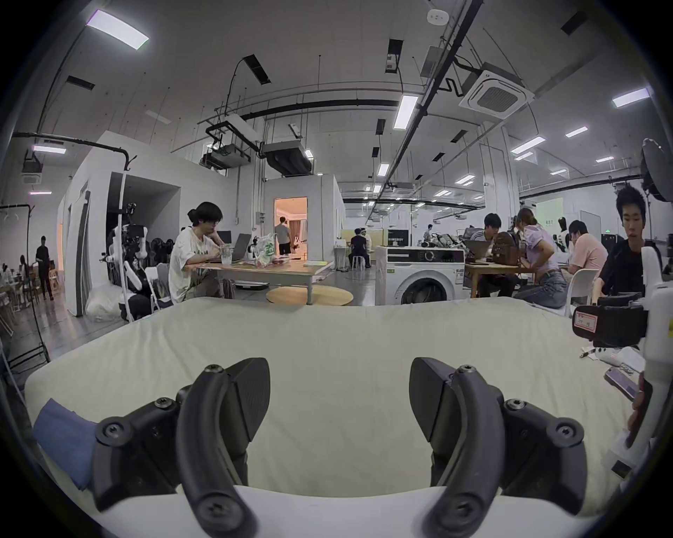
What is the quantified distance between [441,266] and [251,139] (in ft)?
16.04

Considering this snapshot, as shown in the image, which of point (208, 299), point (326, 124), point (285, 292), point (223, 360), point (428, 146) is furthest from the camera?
point (428, 146)

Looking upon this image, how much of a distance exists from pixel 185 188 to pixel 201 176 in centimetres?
73.3

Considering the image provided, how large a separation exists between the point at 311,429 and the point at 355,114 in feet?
24.10

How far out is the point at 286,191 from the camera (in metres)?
6.08

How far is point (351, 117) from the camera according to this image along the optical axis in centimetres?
540.8

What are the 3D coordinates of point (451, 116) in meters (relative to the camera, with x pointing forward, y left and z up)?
(4.548, -3.743, 4.995)

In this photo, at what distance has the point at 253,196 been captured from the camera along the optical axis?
5.58 meters

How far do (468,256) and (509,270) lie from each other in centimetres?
36.7

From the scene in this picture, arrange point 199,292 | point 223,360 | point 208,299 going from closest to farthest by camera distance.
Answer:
point 223,360 → point 208,299 → point 199,292

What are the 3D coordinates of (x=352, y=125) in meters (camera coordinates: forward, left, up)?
(5.922, -0.552, 5.136)

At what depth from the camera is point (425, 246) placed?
1.63 metres

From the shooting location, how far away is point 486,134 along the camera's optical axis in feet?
12.69

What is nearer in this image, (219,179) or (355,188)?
(219,179)

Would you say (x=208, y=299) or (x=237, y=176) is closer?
(x=208, y=299)

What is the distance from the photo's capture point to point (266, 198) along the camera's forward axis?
239.37 inches

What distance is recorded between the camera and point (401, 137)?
21.192 ft

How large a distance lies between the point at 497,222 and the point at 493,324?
179.5 centimetres

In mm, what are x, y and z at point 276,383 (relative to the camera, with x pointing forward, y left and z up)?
(381, 132, -251)

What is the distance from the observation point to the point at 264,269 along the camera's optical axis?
1058 mm

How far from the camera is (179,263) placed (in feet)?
3.66

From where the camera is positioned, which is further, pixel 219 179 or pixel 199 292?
pixel 219 179

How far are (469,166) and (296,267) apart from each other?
8.27 m
